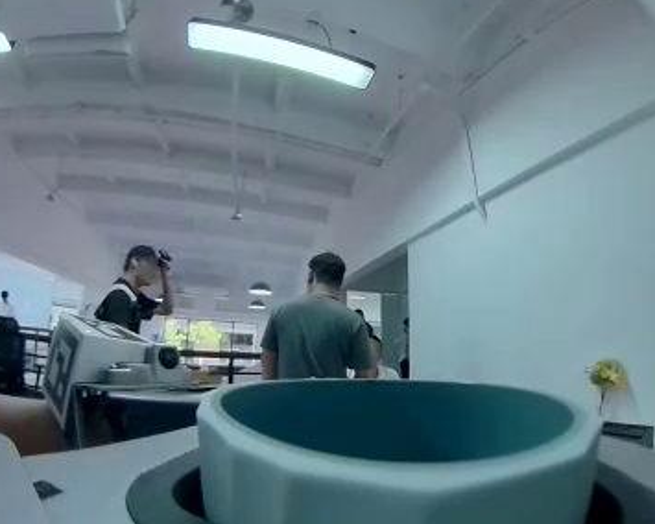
(1) camera distance: the point at column 532, row 342 less than the point at column 275, row 192? (Y/N)
Solution: Y.
(2) What is the depth value of the point at column 587, row 340, in millimeters?
Solution: 894mm.
(3) Can you estimate how far the point at column 587, row 340 is from the point at column 552, row 344, in millimeters?
Solution: 200mm.
(4) As seen in the photo, which lies farther from the camera: the point at column 427, row 246 or the point at column 338, row 353?
Solution: The point at column 427, row 246.
(5) Calculate the distance from the point at column 275, row 192 to the point at column 591, row 48. (Unit: millimeters)
Solution: 4787mm.
